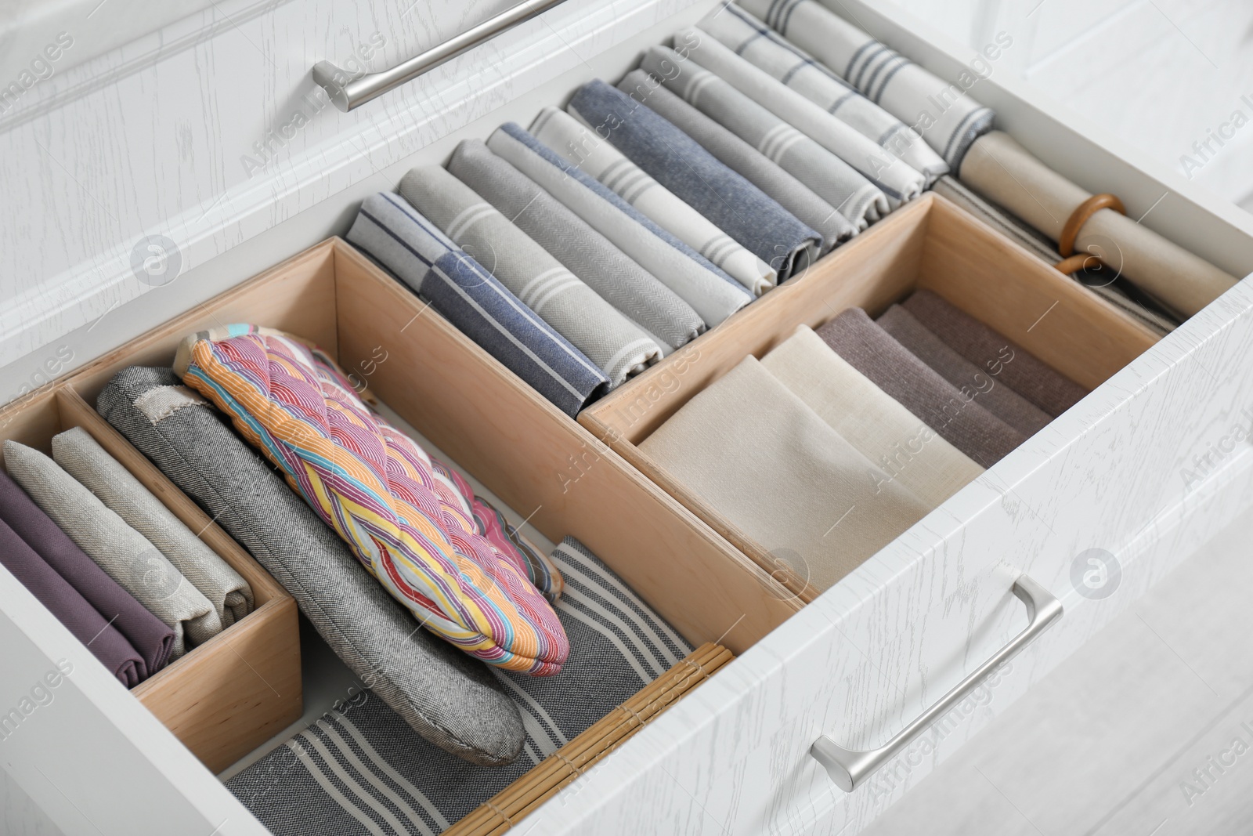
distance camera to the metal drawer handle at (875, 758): 941 millimetres
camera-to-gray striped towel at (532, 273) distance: 1138 millimetres
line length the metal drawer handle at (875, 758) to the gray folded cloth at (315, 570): 281 millimetres
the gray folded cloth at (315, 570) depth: 991 millimetres
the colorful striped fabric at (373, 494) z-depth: 995 millimetres
